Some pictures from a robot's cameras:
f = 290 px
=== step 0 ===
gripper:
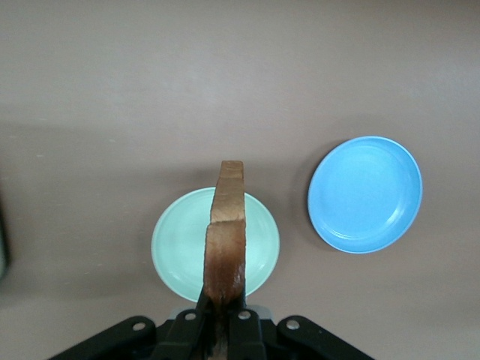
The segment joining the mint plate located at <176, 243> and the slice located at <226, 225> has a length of 353 mm.
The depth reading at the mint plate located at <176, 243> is 471 mm.
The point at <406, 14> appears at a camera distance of 452 mm.
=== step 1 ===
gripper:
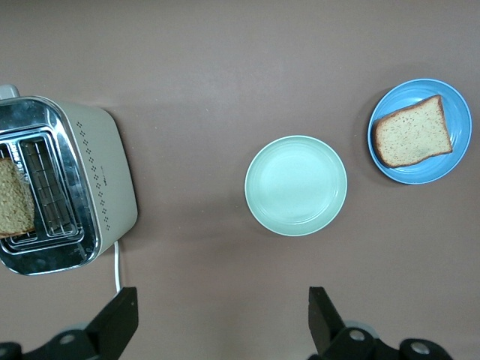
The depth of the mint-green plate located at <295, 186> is 583 mm.
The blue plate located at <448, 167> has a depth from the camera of 568 mm.
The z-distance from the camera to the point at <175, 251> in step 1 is 608 mm.
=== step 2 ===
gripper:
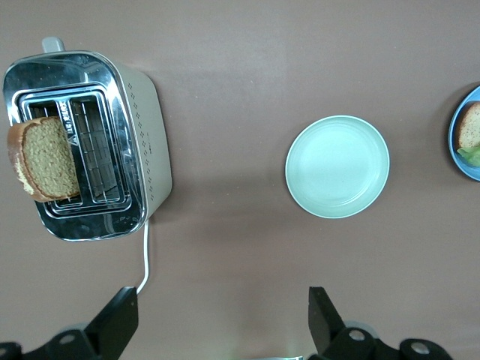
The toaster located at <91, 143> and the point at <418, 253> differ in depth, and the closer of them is the toaster located at <91, 143>.
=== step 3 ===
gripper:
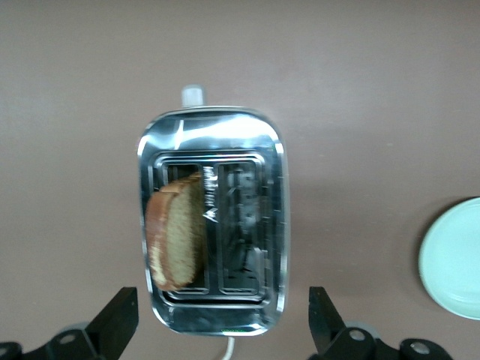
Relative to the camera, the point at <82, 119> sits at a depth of 483 mm.
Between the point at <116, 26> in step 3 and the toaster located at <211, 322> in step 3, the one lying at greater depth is the point at <116, 26> in step 3.
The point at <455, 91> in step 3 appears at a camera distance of 431 mm.
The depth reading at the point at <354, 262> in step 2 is 622 mm.
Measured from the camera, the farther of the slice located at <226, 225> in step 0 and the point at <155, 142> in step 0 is the point at <155, 142> in step 0.
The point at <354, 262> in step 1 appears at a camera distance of 617 mm.
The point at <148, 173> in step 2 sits 416 mm from the camera.
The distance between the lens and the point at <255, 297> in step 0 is 516 mm.
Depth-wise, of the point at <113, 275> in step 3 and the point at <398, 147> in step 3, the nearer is the point at <398, 147> in step 3.
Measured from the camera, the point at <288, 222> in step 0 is 495 mm away.
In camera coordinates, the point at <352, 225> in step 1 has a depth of 604 mm.
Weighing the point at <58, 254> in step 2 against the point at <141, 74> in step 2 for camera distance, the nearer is the point at <141, 74> in step 2.
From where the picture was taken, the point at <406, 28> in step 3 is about 424 mm away.
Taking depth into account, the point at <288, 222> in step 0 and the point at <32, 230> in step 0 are 406 mm apart.
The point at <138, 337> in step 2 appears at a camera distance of 657 mm.
